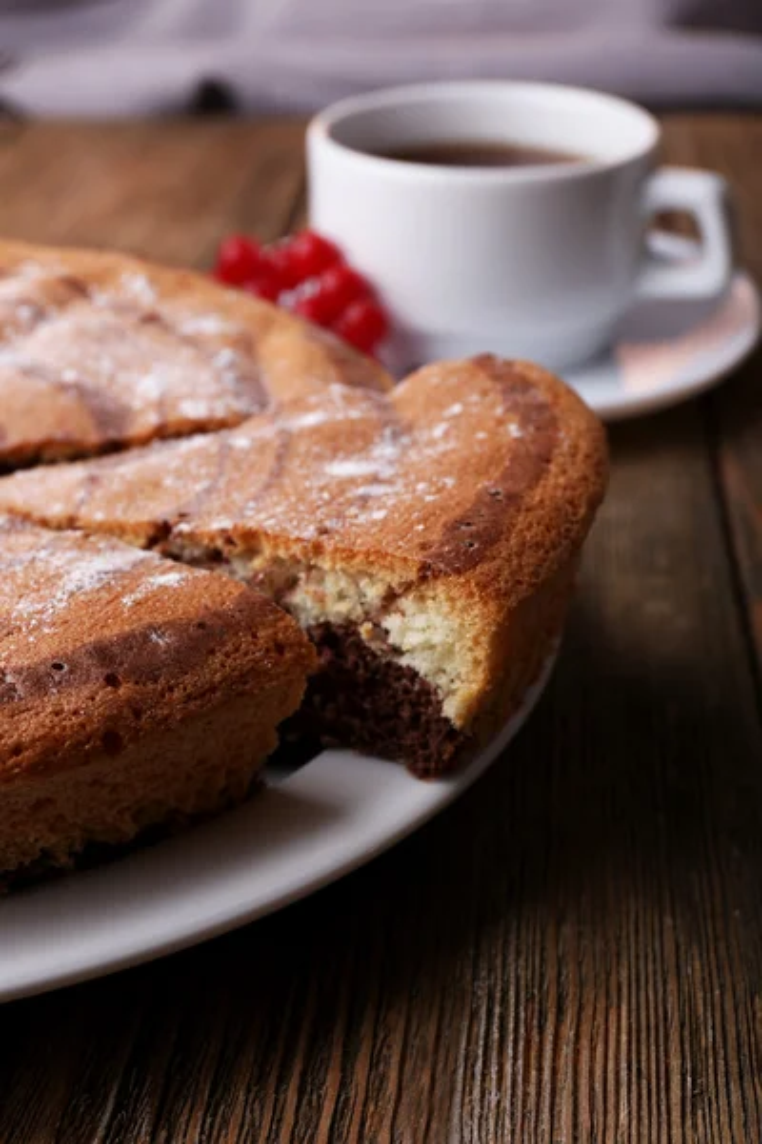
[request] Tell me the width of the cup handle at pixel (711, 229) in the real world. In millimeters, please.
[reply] 21mm
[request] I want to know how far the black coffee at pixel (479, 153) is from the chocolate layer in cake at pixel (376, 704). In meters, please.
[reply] 0.206m
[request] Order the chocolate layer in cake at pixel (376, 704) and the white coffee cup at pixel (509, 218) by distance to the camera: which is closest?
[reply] the chocolate layer in cake
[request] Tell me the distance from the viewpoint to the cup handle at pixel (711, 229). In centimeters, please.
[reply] 55.0cm
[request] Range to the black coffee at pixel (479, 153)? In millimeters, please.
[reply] 549mm
